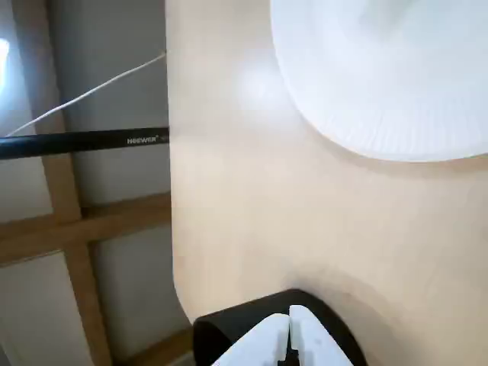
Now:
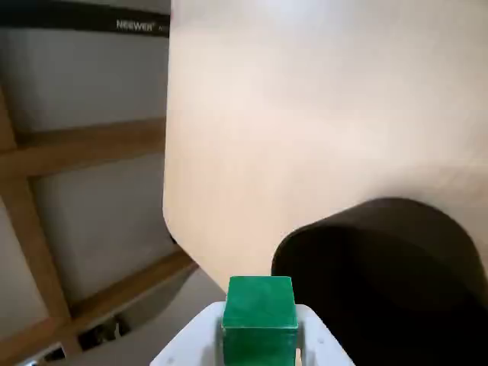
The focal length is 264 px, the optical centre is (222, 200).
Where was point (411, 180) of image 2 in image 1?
[307, 274]
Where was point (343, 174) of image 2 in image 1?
[269, 263]
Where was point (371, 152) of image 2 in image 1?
[281, 247]
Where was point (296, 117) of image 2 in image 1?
[237, 213]
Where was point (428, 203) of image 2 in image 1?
[321, 297]
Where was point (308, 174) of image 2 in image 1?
[250, 259]
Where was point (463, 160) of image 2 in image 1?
[334, 262]
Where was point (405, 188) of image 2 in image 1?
[305, 281]
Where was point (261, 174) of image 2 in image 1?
[224, 255]
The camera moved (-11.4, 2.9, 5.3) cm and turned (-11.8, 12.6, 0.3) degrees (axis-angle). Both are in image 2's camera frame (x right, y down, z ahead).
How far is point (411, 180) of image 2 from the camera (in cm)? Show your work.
In image 1: (307, 274)
Lens distortion: small
With the camera's turn undone = (307, 274) rotated by (11.8, -12.6, -0.3) degrees = (245, 215)
Shift in x = 245 − 411 = -166 px
Pixels from centre = 245 − 222 = 23 px
Depth = (focal length × move right − pixels from centre × move ahead) ÷ shift = (264 × (-11.4) − 23 × 5.3) ÷ (-166) = (-3009.6 − 121.9) ÷ (-166) = -3131.5 ÷ (-166) = 18.9 cm
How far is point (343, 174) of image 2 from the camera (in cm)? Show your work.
In image 1: (269, 263)
Lens distortion: small
With the camera's turn undone = (269, 263) rotated by (11.8, -12.6, -0.3) degrees = (210, 207)
Shift in x = 210 − 343 = -133 px
Pixels from centre = 210 − 222 = -12 px
Depth = (focal length × move right − pixels from centre × move ahead) ÷ shift = (264 × (-11.4) − (-12) × 5.3) ÷ (-133) = (-3009.6 − (-63.6)) ÷ (-133) = -2946 ÷ (-133) = 22.2 cm
